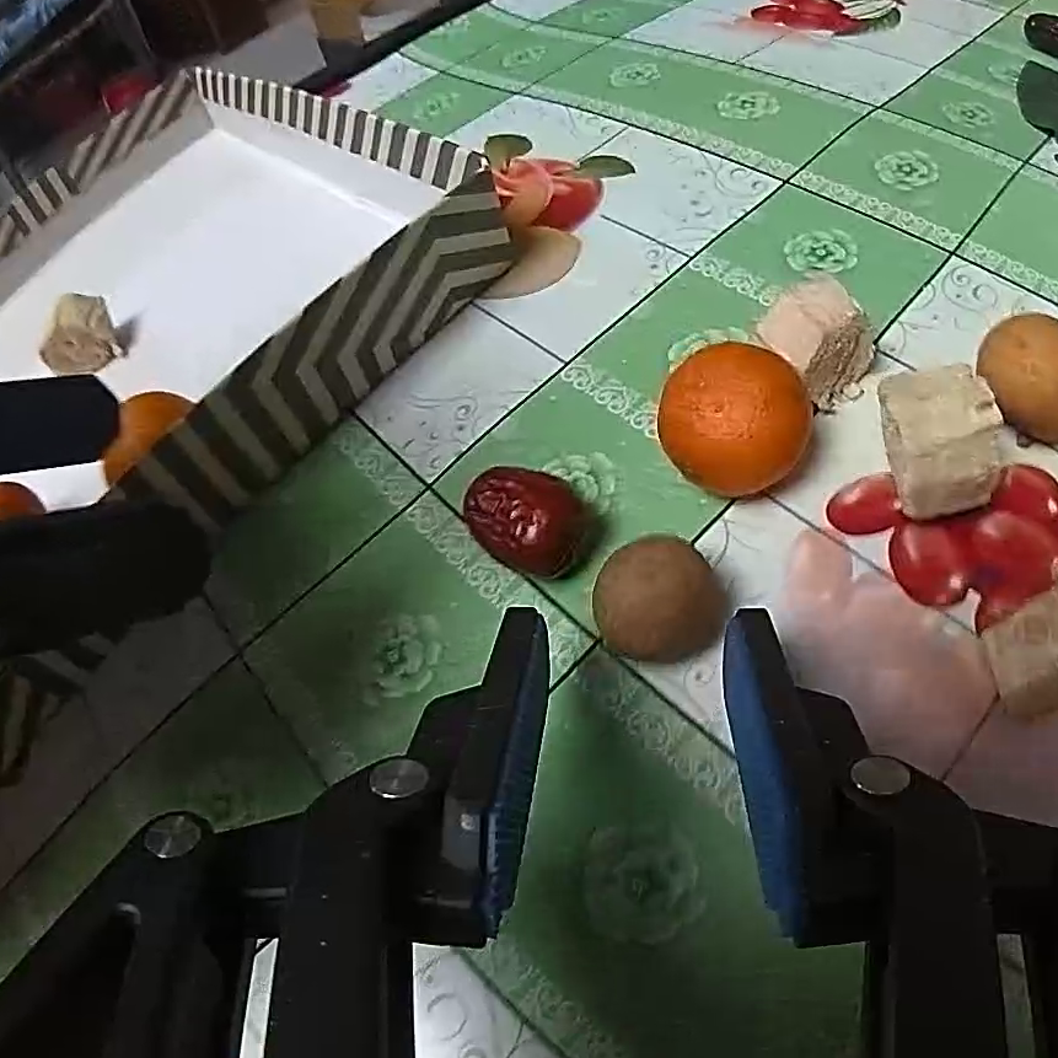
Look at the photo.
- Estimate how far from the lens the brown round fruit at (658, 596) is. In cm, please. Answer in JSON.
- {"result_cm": 12.7}
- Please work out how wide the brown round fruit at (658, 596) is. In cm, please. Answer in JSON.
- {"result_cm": 2.5}
